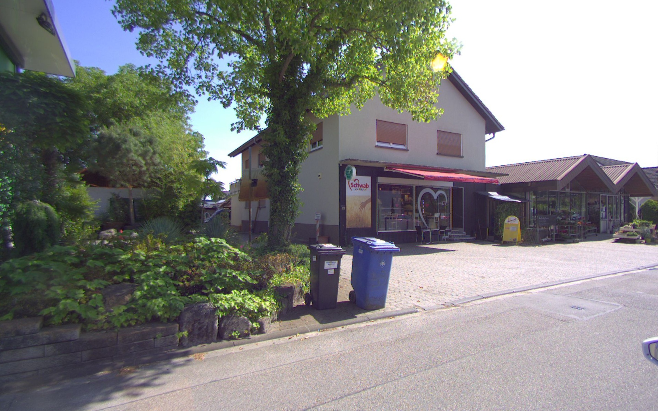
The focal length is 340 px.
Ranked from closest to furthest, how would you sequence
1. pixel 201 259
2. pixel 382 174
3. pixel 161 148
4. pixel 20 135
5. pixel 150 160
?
pixel 201 259
pixel 20 135
pixel 382 174
pixel 150 160
pixel 161 148

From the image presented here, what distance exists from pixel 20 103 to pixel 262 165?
4.84m

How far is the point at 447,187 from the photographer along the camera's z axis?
18.2 metres

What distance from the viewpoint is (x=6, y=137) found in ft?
18.1

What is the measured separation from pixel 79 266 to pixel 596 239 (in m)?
21.9

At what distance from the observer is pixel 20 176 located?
18.7 feet

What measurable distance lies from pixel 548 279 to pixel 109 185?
60.8 feet

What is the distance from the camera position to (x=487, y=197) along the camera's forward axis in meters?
20.7

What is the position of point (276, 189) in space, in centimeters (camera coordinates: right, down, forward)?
(-135, -44, 818)

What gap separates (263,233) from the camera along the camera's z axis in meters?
8.42

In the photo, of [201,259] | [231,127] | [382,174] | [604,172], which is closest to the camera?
[201,259]

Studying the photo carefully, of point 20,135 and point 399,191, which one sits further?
point 399,191

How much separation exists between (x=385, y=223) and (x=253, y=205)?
12149 mm

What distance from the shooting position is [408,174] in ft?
55.0

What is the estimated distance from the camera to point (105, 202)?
19084mm

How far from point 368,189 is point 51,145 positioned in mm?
11304

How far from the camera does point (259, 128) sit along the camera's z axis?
8378 mm

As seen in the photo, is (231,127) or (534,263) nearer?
(231,127)

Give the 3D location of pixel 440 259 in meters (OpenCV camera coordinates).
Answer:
(3.53, 1.62, 10.96)

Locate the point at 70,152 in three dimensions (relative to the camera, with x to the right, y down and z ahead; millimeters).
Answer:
(-18430, -3777, 23816)

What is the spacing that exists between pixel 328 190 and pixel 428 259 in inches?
236

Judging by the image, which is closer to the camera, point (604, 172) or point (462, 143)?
point (462, 143)

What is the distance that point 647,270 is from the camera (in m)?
9.16
